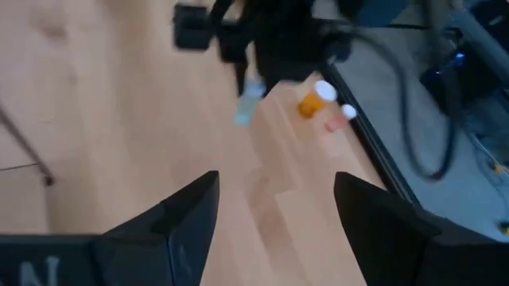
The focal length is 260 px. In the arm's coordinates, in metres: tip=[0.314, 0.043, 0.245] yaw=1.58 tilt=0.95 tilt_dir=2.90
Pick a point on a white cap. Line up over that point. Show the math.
White cap: pixel (324, 88)
Where the gripper would land: (195, 260)
Error right in the picture ≈ 0.188 m
Error up in the picture ≈ 0.290 m
Picture right, in the arm's axes = (cos(yaw), sin(yaw)) = (cos(1.58), sin(1.58)) = (-0.009, 1.000)
Picture up, in the arm's axes = (-sin(yaw), cos(yaw)) = (-1.000, -0.009)
Move = error right × picture right + error up × picture up = 0.188 × (-0.009, 1.000) + 0.290 × (-1.000, -0.009) = (-0.292, 0.185) m
Target = tip + move = (0.314, 0.043) + (-0.292, 0.185) = (0.022, 0.228) m
Distance to move = √((-0.292)² + 0.185²) = 0.346 m
Already lined up (within 0.02 m)? 0.346 ≥ 0.02, so no
